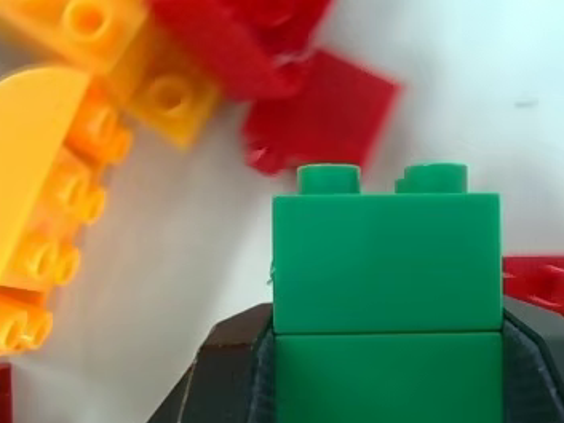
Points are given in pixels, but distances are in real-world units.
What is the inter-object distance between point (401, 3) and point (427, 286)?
0.312 feet

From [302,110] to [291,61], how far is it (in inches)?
0.51

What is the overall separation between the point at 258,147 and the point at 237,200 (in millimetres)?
15

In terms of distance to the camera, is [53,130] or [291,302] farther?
[53,130]

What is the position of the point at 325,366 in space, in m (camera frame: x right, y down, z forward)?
(0.006, 0.022, 0.086)

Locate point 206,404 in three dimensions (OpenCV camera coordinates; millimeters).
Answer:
(-8, 21, 70)

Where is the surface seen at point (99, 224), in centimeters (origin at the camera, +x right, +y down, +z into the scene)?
(-4.1, 0.3, 15.0)

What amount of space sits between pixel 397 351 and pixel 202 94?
0.08m

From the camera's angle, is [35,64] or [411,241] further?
[35,64]

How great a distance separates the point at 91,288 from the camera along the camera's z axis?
0.484 feet

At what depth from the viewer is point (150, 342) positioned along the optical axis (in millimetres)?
146

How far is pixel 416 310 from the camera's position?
0.282ft

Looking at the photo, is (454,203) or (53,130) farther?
(53,130)

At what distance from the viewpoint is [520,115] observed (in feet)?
0.50

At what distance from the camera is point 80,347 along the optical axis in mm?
146

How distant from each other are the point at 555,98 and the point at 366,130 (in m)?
0.05

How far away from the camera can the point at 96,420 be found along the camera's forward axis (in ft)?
0.47

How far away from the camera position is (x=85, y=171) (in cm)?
13.9

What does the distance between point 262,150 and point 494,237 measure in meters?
0.07

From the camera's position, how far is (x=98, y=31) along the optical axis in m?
0.13

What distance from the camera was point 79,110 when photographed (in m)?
0.13
